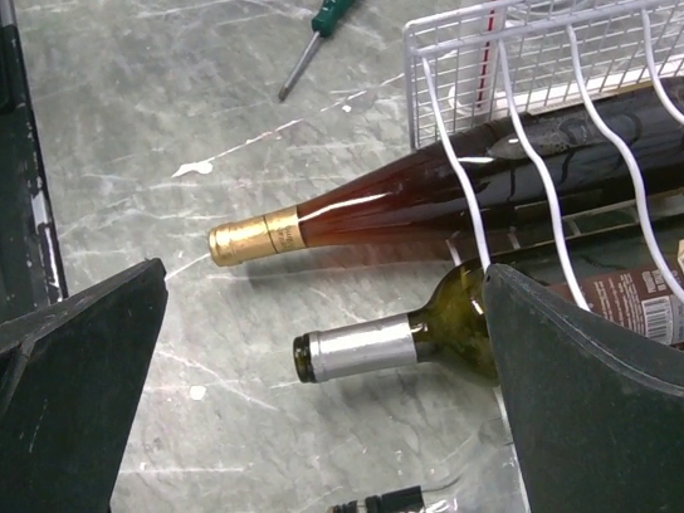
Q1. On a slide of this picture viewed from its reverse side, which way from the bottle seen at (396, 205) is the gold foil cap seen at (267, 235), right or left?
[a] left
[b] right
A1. b

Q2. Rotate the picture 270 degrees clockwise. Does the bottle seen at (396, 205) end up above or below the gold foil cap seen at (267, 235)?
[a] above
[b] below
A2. a

